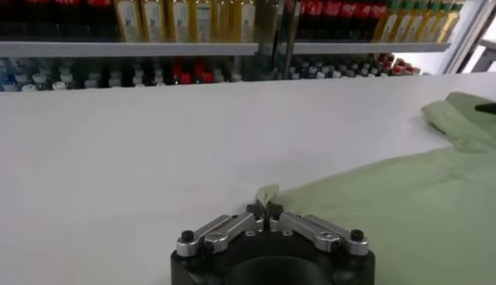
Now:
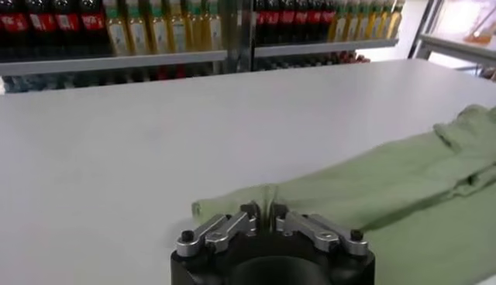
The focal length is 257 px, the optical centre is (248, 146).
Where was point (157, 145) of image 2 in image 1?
[196, 219]
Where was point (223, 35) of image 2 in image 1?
[256, 24]
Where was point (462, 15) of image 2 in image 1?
out of view
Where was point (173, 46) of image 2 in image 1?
[194, 34]
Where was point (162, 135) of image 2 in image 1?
[201, 194]
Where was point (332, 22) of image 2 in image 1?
[381, 18]
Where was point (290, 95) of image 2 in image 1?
[375, 121]
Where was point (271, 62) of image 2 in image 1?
[303, 60]
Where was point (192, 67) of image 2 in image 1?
[212, 60]
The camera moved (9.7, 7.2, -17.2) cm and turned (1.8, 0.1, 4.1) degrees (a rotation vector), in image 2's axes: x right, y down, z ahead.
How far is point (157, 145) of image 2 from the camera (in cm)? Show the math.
Match in image 1: (196, 219)
Lens distortion: small
With the camera's turn undone = (196, 219) rotated by (-1.8, -0.1, -4.1) degrees = (201, 231)
Parallax in y = 231 - 145 = 86 px
Pixels from centre = 231 - 146 = 85 px
Depth = (focal length * move down - pixels from centre * move ahead) / parallax = (257 * 7.2 - 85 * (-17.2)) / 86 = (1850.4 - (-1462)) / 86 = 3312.4 / 86 = 38.5 cm
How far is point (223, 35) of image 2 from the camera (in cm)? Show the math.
Match in image 1: (256, 24)
Lens distortion: small
With the camera's turn undone = (256, 24) rotated by (-1.8, -0.1, -4.1) degrees = (247, 34)
Parallax in x = 247 - 223 = 24 px
Pixels from centre = 247 - 248 = -1 px
Depth = (focal length * move right - pixels from centre * move ahead) / parallax = (257 * 9.7 - (-1) * (-17.2)) / 24 = (2492.9 - 17.2) / 24 = 2475.7 / 24 = 103.2 cm
